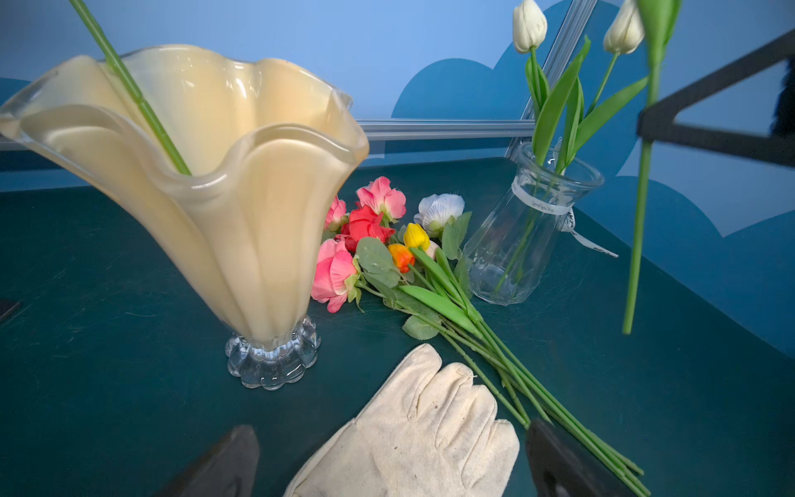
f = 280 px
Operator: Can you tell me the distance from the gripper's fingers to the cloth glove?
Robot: Approx. 18.6 cm
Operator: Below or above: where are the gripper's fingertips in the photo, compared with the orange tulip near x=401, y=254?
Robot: Below
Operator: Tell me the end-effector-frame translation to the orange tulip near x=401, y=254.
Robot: 1.2 cm to the right / 6.4 cm down / 26.7 cm forward
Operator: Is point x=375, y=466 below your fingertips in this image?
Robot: Yes
